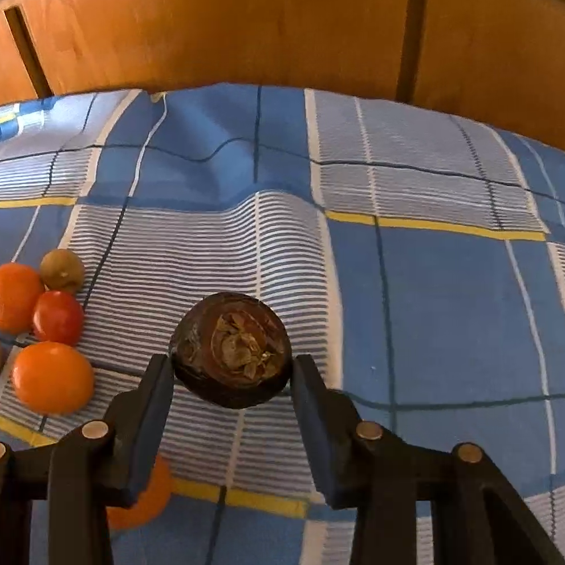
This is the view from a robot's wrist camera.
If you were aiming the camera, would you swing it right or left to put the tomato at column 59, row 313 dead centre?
left
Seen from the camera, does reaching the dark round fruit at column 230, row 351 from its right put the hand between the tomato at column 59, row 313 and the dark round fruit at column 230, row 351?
no
